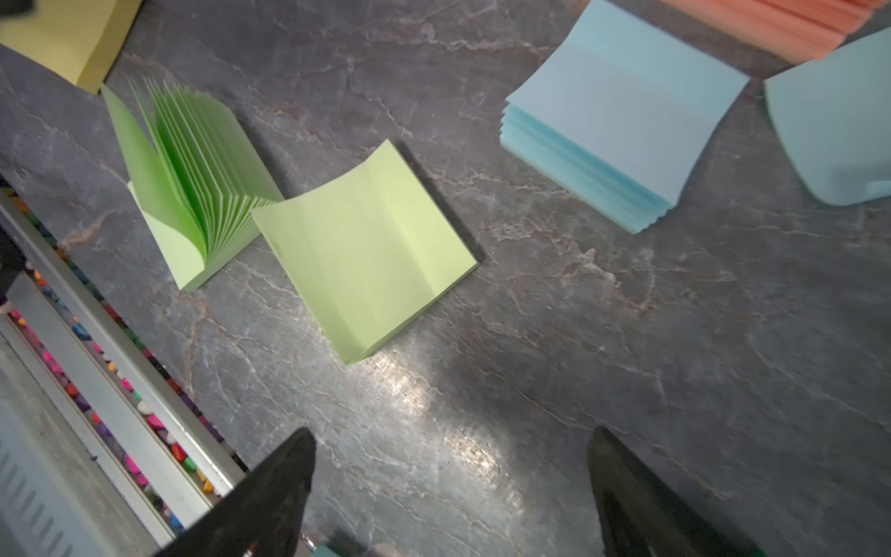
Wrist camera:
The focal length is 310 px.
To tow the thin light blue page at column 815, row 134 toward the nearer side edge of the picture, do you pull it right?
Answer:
Yes
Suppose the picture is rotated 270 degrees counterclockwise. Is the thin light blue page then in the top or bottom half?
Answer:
Bottom
